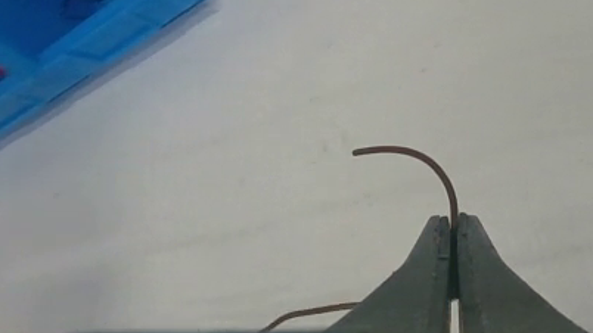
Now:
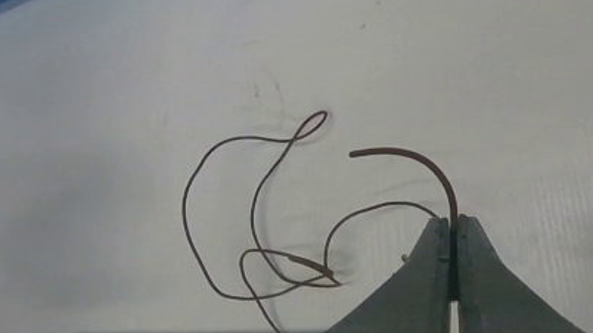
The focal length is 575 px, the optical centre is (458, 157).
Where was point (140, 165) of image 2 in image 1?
[220, 227]
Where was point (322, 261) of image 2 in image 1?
hidden
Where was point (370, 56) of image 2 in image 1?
[433, 100]
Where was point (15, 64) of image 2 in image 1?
[103, 138]
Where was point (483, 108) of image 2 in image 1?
[554, 143]
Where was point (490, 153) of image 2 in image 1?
[566, 190]
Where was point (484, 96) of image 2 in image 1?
[554, 130]
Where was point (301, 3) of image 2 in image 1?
[360, 54]
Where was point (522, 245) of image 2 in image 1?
out of view
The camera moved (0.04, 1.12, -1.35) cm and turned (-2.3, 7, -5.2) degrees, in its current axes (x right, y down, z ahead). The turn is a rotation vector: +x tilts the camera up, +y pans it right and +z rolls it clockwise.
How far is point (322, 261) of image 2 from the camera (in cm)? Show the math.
Same point in image 1: hidden, so can't triangulate
Estimated depth ≈ 35.2 cm
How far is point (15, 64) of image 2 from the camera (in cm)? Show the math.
Same point in image 1: (103, 138)
Lens distortion: too large to triangulate
Estimated depth ≈ 45.7 cm
